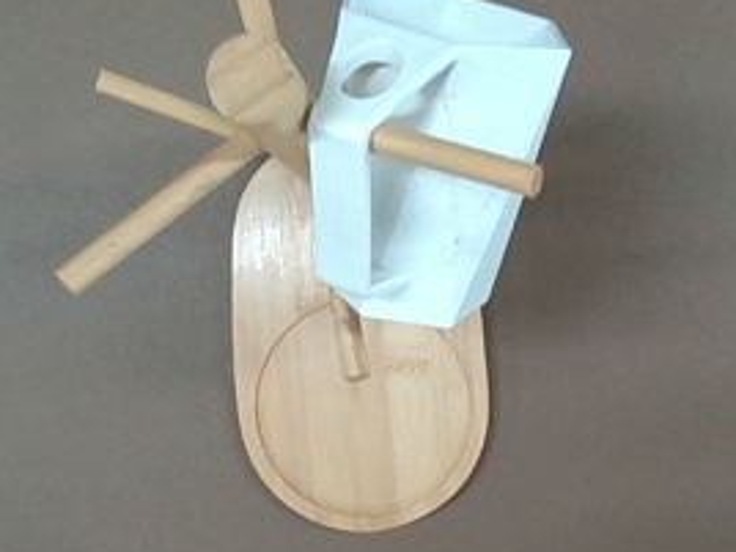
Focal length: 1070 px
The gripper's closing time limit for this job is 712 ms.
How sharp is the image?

Slightly soft and blurry.

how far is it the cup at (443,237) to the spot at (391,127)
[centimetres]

5.0

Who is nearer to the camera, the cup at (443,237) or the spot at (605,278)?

cup at (443,237)

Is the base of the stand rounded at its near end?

Yes, the near end of the base is rounded.

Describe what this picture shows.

A pale, angular mug-like container hangs from a peg on a wooden stand with several pegs, seen from above on a plain grey-brown surface.

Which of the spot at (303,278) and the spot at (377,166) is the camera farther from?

spot at (303,278)

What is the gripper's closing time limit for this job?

The gripper's closing time limit is 712 ms.

